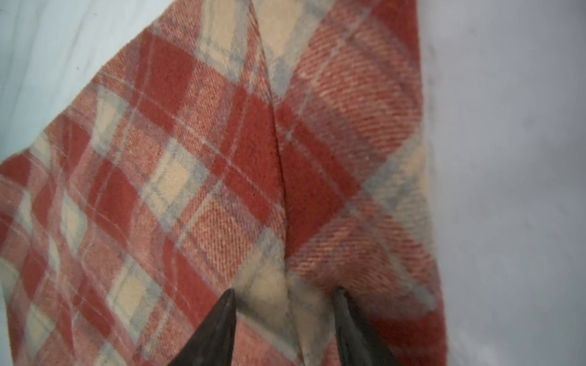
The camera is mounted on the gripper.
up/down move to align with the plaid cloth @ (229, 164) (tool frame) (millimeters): 49 up
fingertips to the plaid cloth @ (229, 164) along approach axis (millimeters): 34
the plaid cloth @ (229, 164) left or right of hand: left
